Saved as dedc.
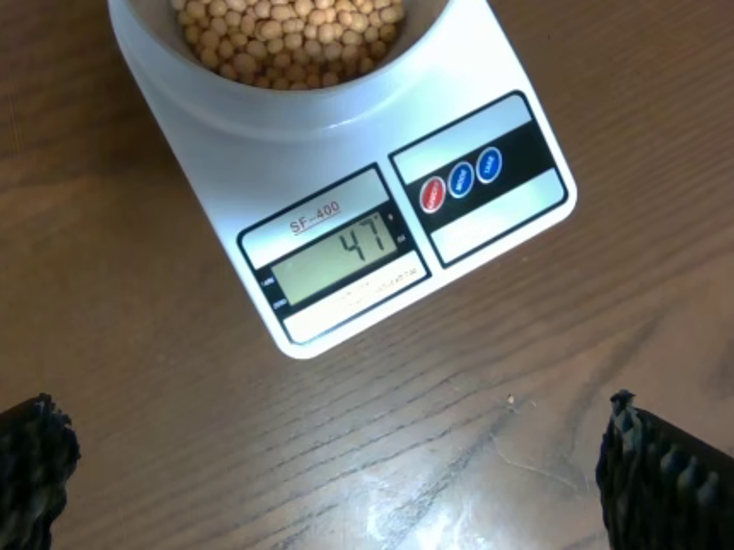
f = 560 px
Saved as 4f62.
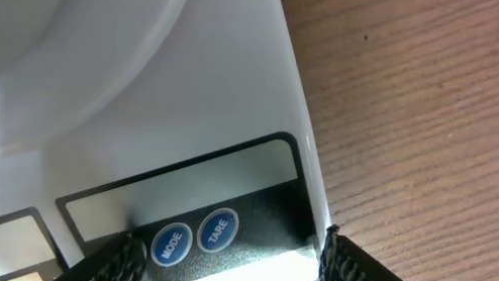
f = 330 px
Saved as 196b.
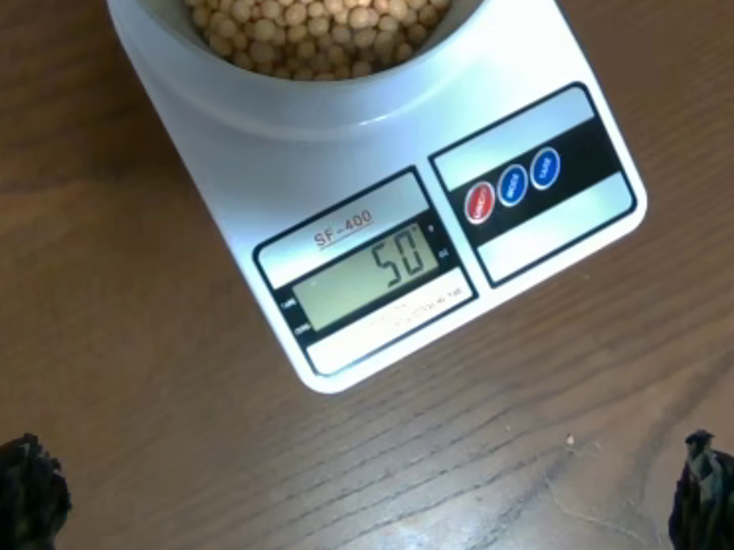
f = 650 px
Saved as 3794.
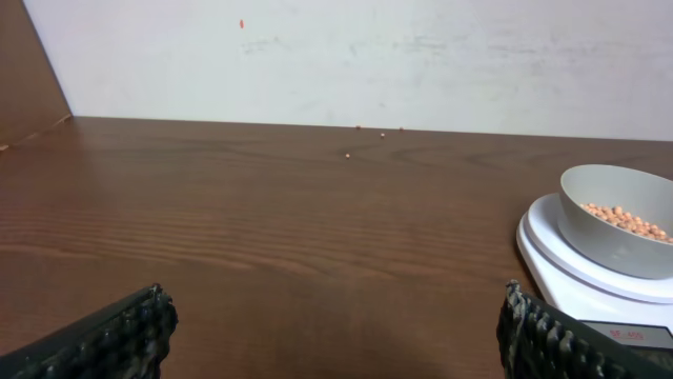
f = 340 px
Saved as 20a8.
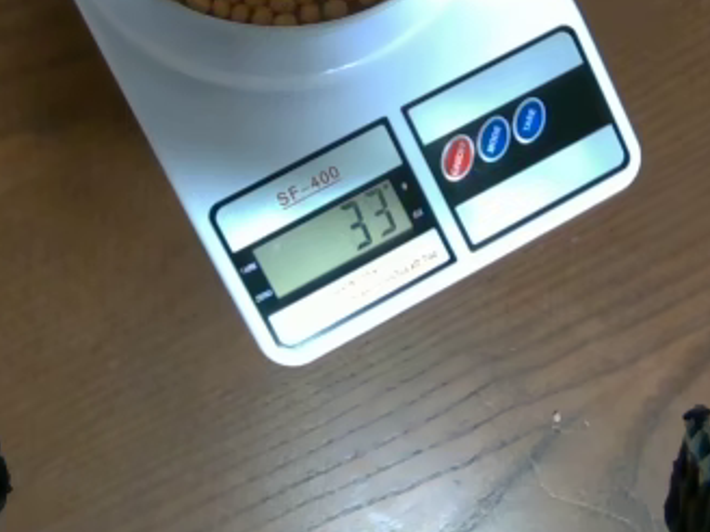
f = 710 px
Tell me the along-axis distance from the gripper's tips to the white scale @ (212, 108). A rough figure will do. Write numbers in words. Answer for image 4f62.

One centimetre.

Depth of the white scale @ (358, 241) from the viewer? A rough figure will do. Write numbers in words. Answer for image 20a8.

Twenty-four centimetres.

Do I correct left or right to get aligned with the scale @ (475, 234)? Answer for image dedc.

Right.

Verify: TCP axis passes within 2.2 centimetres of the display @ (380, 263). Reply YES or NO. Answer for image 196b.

NO.

